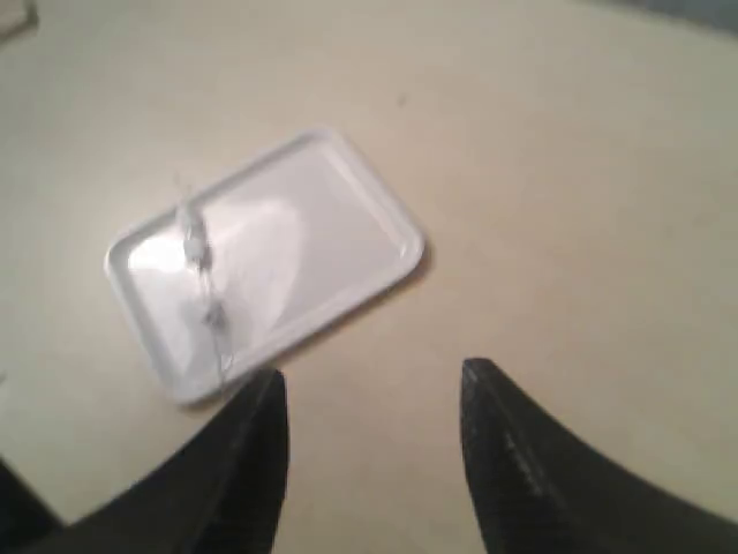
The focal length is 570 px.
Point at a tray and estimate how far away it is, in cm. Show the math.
Location: (346, 230)
Opposite edges: (138, 333), (388, 191)
Apparent size = √((388 - 138)² + (333 - 191)²) = 288 px
Actual size ≈ 25.4 cm
Depth = focal length · actual size / apparent size = 570 · 25.4 / 288 = 50.3 cm
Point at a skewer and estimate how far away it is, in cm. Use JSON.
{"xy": [220, 352], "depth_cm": 48.2}
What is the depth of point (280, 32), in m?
0.636
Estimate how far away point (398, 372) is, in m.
0.445
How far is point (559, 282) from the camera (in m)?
0.449
